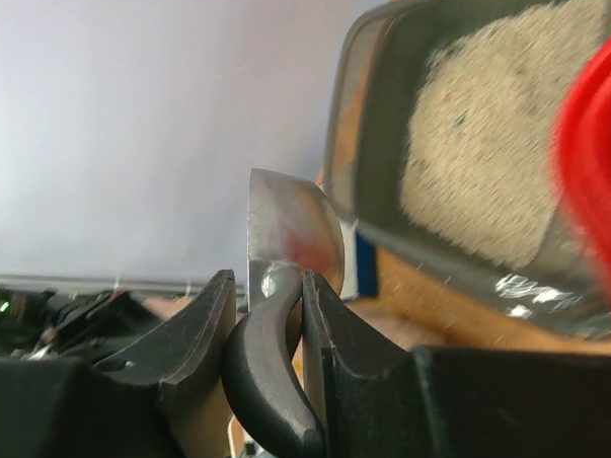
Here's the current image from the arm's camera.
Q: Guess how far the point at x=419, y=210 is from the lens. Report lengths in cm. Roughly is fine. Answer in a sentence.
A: The point at x=419, y=210 has a depth from the camera of 52 centimeters.
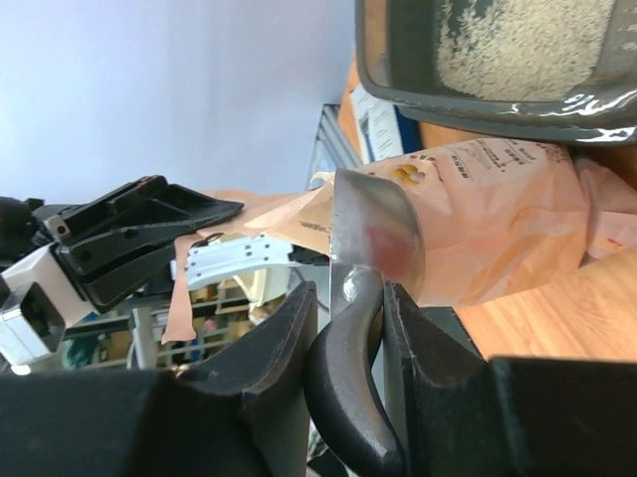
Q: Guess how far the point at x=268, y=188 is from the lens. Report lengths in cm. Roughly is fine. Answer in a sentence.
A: The point at x=268, y=188 has a depth from the camera of 96 centimeters.
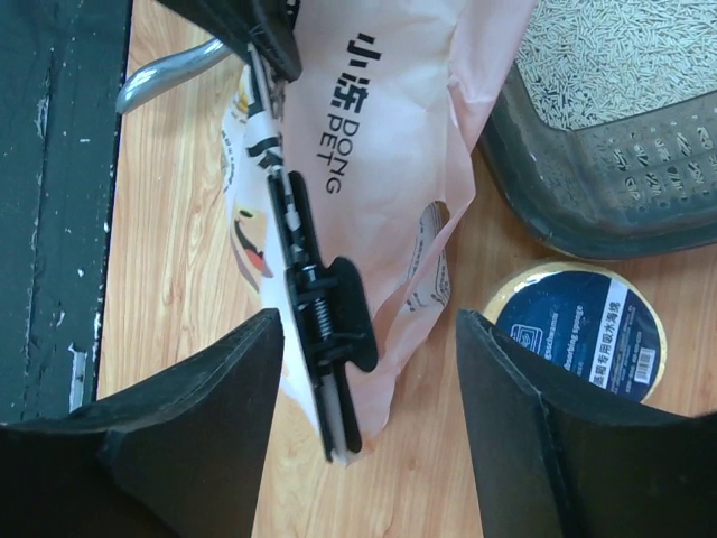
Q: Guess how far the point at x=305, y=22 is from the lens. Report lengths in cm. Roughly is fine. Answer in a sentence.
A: The point at x=305, y=22 has a depth from the camera of 18 centimeters.
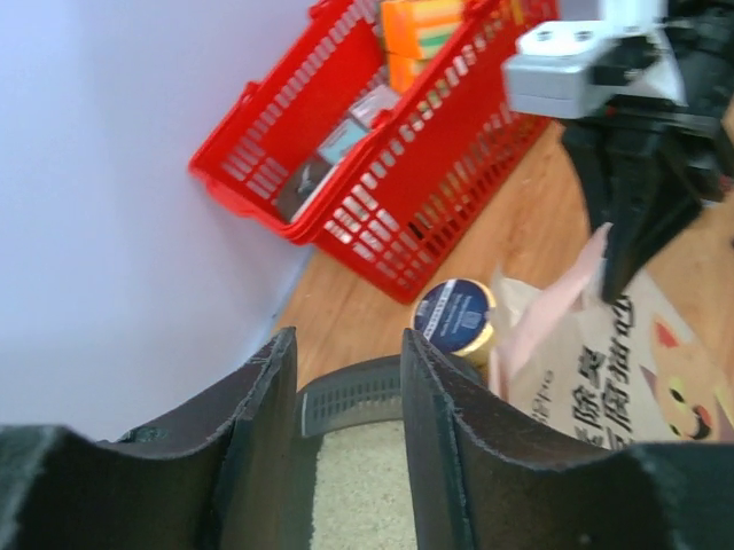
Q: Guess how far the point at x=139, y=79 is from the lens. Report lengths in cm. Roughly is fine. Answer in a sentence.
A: The point at x=139, y=79 has a depth from the camera of 63 centimeters.
